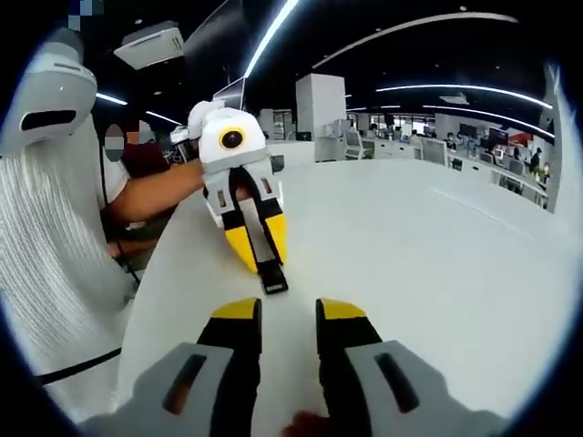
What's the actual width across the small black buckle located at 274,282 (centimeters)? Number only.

2.1

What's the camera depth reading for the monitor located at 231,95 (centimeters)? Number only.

76.4

